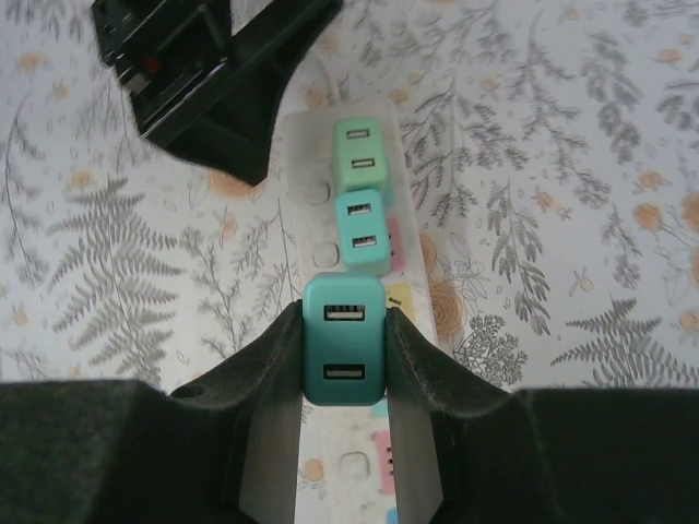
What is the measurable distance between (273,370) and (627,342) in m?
0.275

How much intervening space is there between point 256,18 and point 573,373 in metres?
0.272

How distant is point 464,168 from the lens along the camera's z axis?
1.009ft

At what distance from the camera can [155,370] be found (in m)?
0.292

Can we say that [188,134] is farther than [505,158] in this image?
No

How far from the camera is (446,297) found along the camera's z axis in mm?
291

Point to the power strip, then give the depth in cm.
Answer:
(315, 223), 27.4 cm

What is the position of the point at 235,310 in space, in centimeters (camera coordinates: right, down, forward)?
(-8.0, 3.5, 29.7)

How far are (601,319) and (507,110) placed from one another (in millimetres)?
161

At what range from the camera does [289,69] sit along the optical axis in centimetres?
18.8

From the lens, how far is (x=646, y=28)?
32.1 centimetres

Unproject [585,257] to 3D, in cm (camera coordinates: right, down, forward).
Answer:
(16.0, -0.2, 29.1)

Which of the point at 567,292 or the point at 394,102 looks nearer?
the point at 567,292

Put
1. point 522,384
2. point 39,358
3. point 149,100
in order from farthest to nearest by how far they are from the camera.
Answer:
point 39,358, point 522,384, point 149,100

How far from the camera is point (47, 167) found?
1.071 ft

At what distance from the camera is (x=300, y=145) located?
0.285m

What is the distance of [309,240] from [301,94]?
127 mm

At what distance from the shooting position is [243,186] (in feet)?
1.031
